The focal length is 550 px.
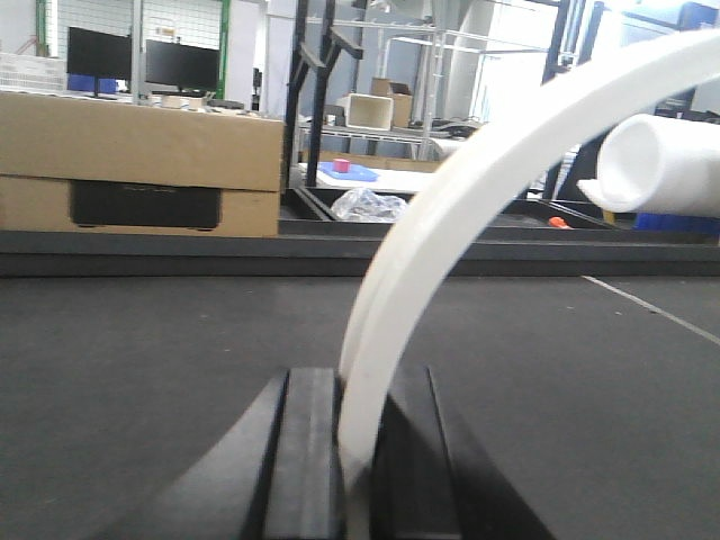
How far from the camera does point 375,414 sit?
92 millimetres

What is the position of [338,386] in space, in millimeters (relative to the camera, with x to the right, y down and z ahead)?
(-1, 26, 101)

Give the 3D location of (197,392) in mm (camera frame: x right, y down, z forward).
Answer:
(-177, 176, 672)

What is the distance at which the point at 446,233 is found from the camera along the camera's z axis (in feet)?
0.280

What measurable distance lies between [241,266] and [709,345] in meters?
0.861

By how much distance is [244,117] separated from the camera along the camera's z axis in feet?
3.250

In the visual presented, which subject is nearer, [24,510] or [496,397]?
[24,510]

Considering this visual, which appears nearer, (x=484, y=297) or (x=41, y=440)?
(x=41, y=440)

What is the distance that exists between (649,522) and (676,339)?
555 millimetres

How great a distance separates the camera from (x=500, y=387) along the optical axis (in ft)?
2.527

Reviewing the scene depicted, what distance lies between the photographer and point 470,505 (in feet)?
0.240

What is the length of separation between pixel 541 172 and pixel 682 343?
3.524ft

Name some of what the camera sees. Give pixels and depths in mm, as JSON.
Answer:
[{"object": "white curved pipe", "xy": [461, 201], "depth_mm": 85}, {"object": "box", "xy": [135, 146], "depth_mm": 934}]

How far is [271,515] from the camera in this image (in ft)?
0.239

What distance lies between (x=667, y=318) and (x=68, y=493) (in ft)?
3.450

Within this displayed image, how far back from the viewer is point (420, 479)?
0.254 ft

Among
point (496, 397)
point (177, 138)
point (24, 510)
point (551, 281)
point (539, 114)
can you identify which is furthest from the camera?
point (551, 281)

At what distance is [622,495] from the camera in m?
0.577
